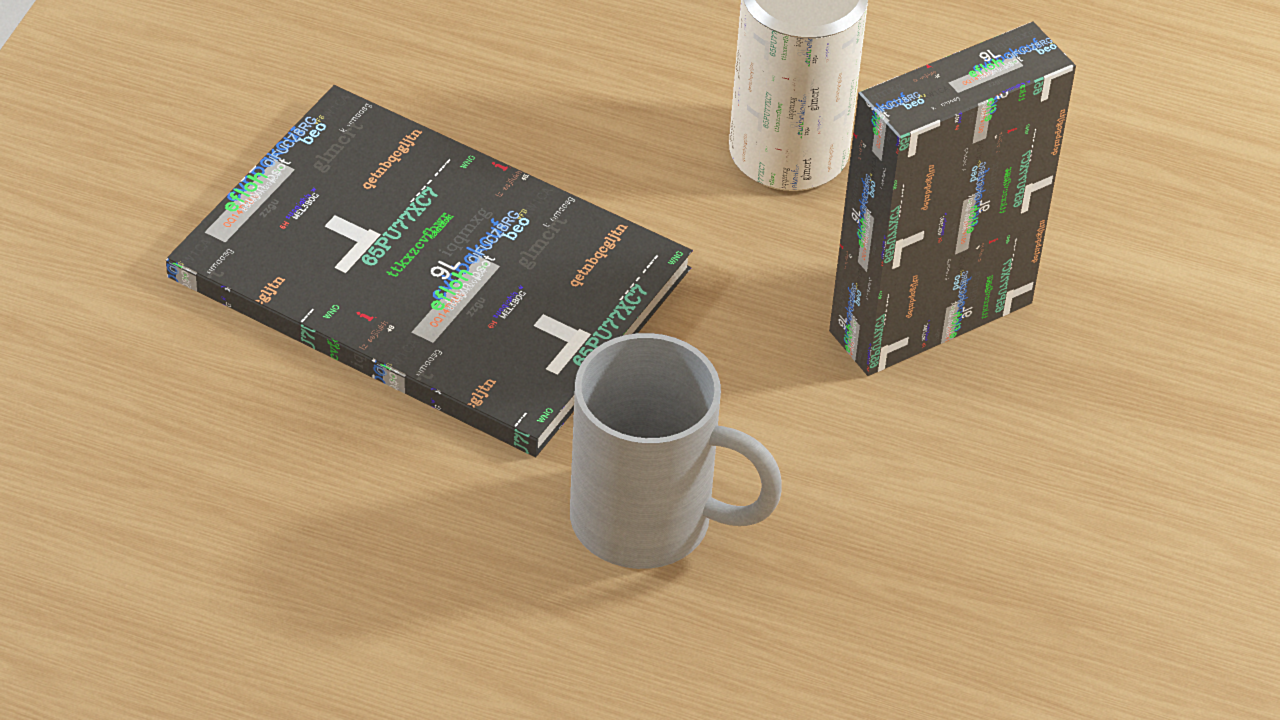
[INFO] point-to-point distance the box at (949,196)–the can at (795,90): 0.14 metres.
[INFO] range to point (507,342): 1.81 metres.
[INFO] estimated depth of the book at (429,266): 1.84 metres.
[INFO] depth reading for the box at (949,196): 1.75 metres.
[INFO] est. distance point (742,674) to point (507,342): 0.23 metres.
[INFO] depth reading for point (47,73): 1.94 metres.
[INFO] true distance the book at (429,266) to the mug at (654,478): 0.23 metres.
